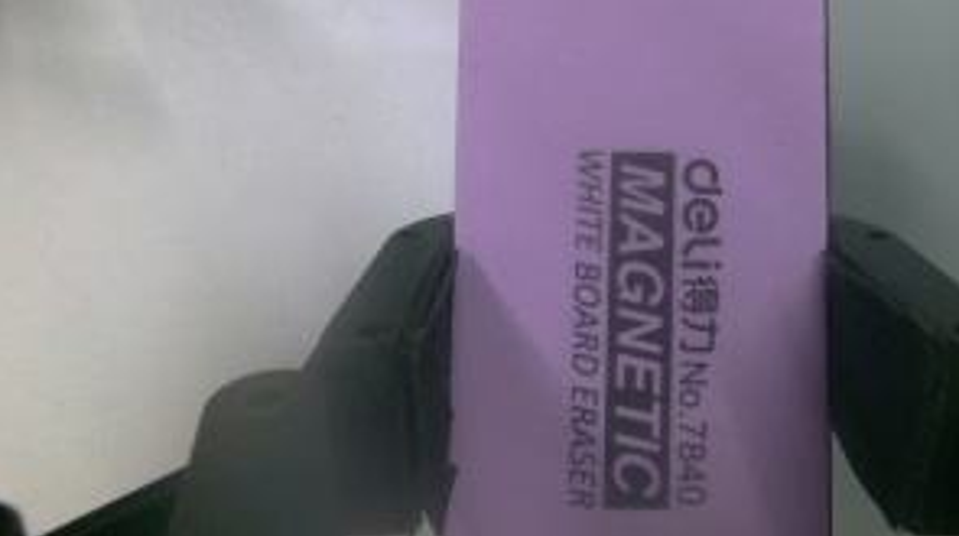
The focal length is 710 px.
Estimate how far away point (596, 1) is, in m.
0.084
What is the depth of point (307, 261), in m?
0.205
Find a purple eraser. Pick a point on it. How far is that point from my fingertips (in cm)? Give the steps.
Where the fingertips would meet: at (626, 264), depth: about 11.2 cm
Purple eraser: at (642, 433), depth: about 7.9 cm
Ahead = object depth - fingertip depth = 7.9 - 11.2 = -3.3 cm
Right of the fingertips: about -0.1 cm
Down from the fingertips: about 1.7 cm
Straight-line distance = sqrt(ahead^2 + right^2 + down^2) = sqrt((-3.3)^2 + (-0.1)^2 + 1.7^2) = 3.7 cm
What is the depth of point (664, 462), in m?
0.078
